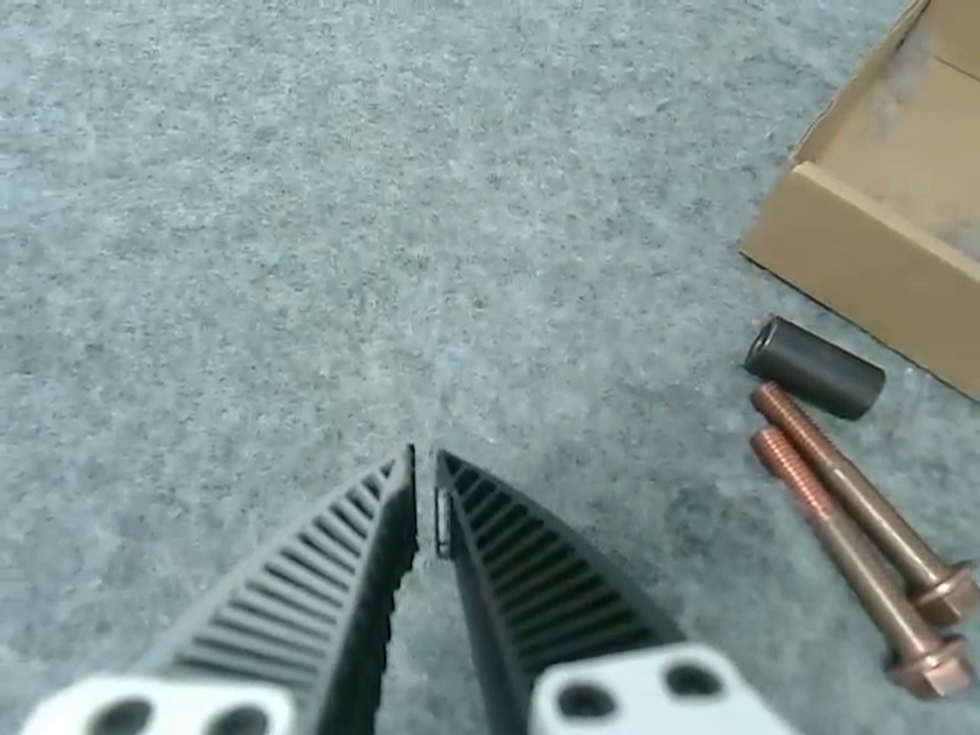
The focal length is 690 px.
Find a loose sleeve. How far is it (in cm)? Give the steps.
Position in the image: (812, 366)
Edge pixels: (800, 399), (829, 341)
Apparent size = sqrt((829 - 800)**2 + (399 - 341)**2) = 65 px
True size ~ 1.7 cm
Depth = focal length * true size / apparent size = 690 * 1.7 / 65 = 18.0 cm
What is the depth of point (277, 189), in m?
0.215
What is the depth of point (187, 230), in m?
0.207
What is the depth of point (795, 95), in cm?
24.1
